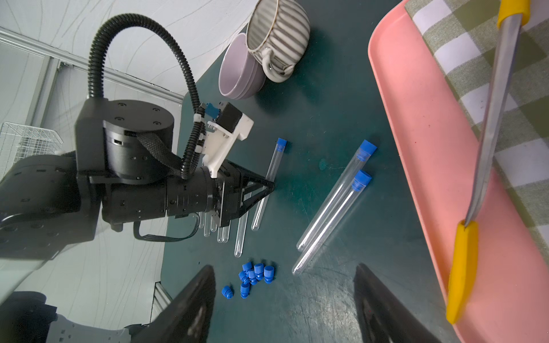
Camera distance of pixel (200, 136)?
22 centimeters
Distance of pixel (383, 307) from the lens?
7 centimeters
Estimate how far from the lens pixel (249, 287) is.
34 centimeters
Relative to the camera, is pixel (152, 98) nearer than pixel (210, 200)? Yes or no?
no
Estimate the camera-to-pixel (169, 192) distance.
23 centimeters
